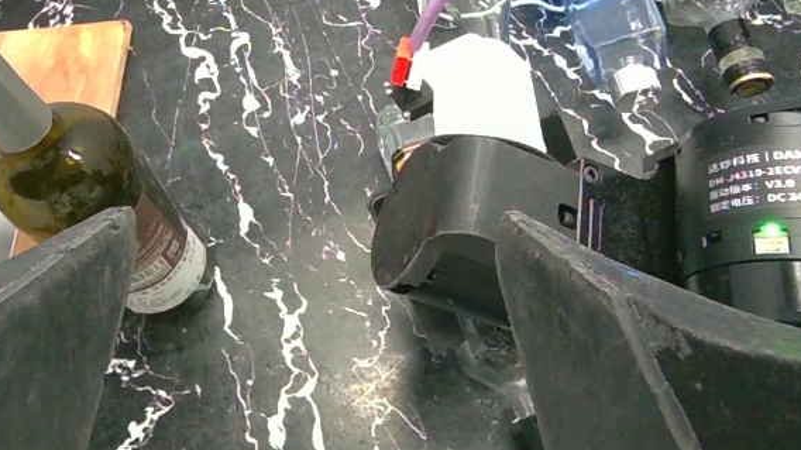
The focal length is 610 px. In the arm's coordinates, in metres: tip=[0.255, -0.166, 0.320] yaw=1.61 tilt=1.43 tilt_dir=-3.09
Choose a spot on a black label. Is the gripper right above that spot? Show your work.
Black label: pixel (759, 175)
Going straight down, the gripper lands at: (366, 415)
Offset right in the picture ≈ 0.122 m
Offset up in the picture ≈ 0.018 m
Picture right, in the arm's axes = (cos(yaw), sin(yaw)) = (cos(1.61), sin(1.61)) = (-0.039, 0.999)
Picture up, in the arm's axes = (-sin(yaw), cos(yaw)) = (-0.999, -0.039)
Move = offset right * picture right + offset up * picture up = 0.122 * (-0.039, 0.999) + 0.018 * (-0.999, -0.039) = (-0.023, 0.121) m
Goal = tip + move = (0.255, -0.166) + (-0.023, 0.121) = (0.232, -0.045) m
Distance to move = sqrt((-0.023)^2 + 0.121^2) = 0.123 m
Lined up (within 0.02 m)? 0.123 >= 0.02, so no
